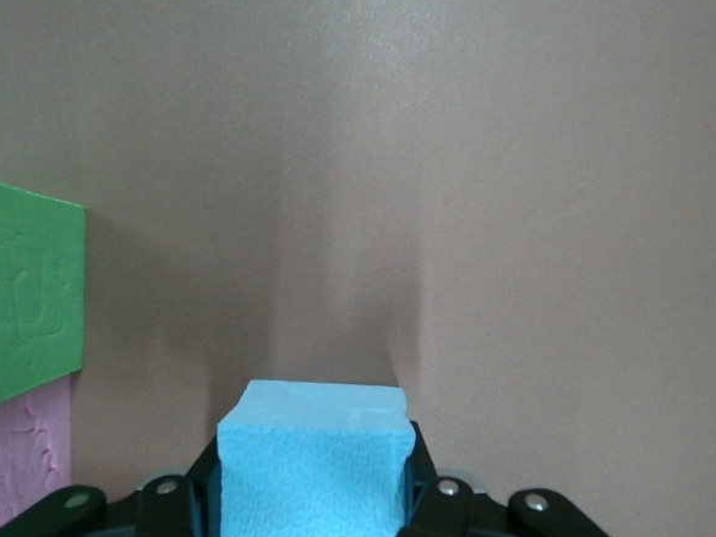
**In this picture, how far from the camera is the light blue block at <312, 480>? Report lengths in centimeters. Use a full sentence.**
The distance between the lens and the light blue block at <312, 480> is 13.1 cm.

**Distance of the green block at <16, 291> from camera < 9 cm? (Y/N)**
N.

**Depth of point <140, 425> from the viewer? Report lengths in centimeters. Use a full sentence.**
Relative to the camera, point <140, 425> sits at a depth of 17.6 cm.

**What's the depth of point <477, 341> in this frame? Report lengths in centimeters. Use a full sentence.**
In camera coordinates, point <477, 341> has a depth of 19.0 cm.

